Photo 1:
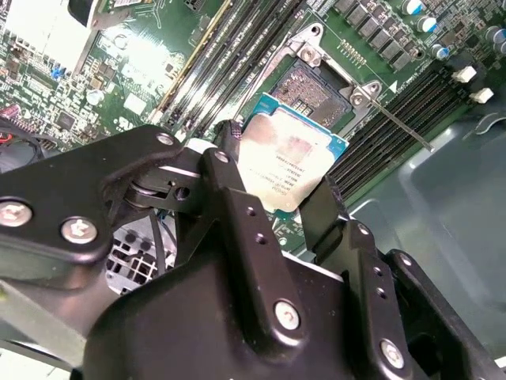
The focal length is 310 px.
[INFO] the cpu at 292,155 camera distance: 14 centimeters
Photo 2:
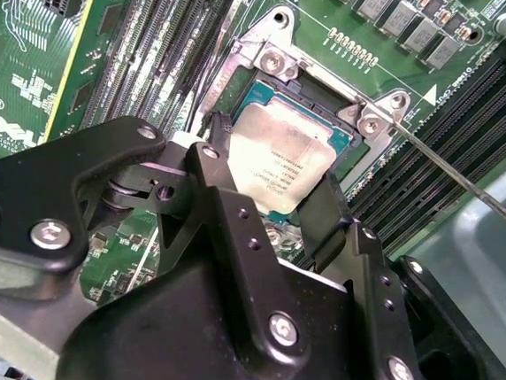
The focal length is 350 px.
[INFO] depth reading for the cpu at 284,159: 15 centimeters
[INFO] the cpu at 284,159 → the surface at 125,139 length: 7 centimeters
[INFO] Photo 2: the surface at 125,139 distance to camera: 10 centimeters
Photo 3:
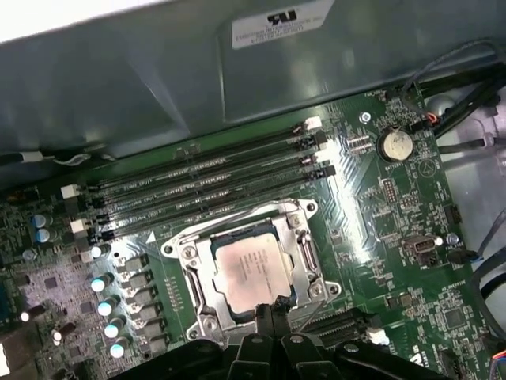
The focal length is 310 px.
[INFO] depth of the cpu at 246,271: 19 centimeters
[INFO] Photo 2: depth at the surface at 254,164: 15 centimeters
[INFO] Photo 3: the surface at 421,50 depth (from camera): 16 centimeters
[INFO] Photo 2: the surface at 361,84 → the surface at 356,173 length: 4 centimeters
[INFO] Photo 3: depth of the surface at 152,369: 9 centimeters
